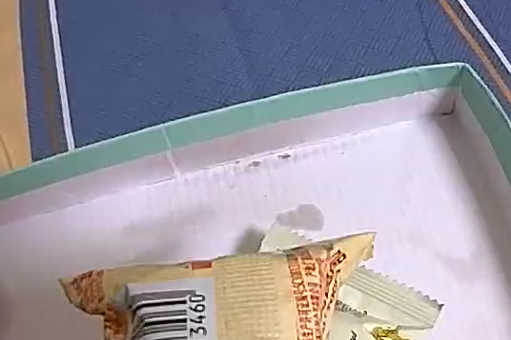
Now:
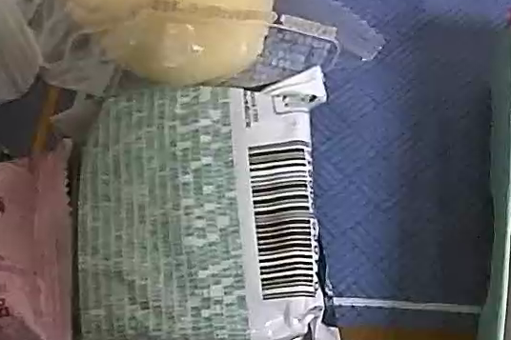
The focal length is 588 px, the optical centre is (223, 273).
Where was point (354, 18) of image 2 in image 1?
out of view
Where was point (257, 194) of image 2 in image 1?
out of view
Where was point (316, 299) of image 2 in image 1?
out of view
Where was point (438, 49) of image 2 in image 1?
out of view
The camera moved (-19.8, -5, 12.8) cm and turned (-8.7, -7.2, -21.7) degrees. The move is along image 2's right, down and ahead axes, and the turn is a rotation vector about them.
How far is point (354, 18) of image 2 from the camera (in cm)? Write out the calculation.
In image 1: out of view, so can't triangulate
Depth ≈ 15.2 cm
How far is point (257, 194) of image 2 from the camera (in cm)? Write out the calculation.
In image 1: out of view, so can't triangulate
Depth ≈ 11.7 cm
